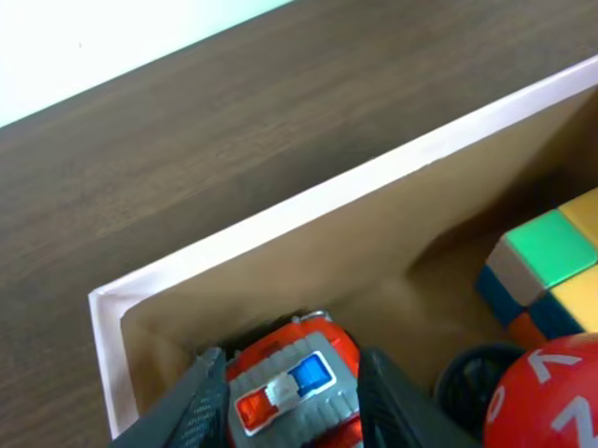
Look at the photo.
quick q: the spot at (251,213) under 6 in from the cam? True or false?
false
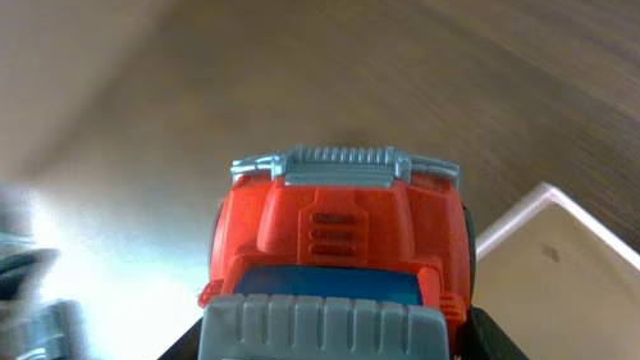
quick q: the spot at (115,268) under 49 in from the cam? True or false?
true
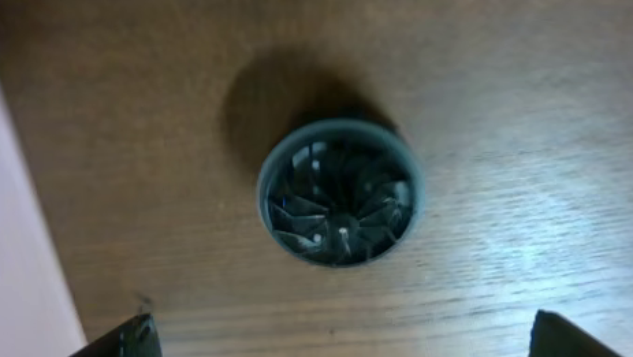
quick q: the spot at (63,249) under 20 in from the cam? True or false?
true
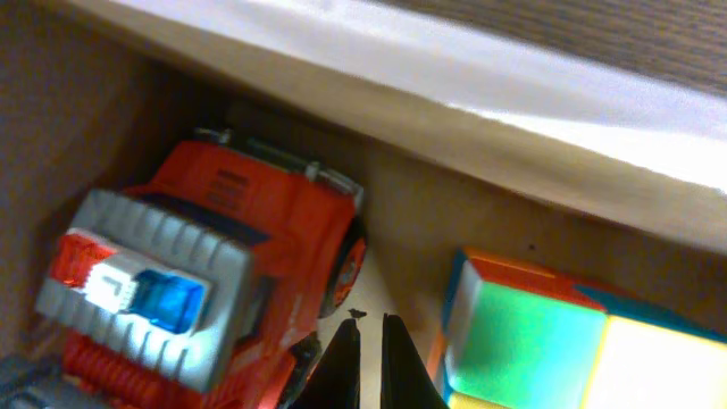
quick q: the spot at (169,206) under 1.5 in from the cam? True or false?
false
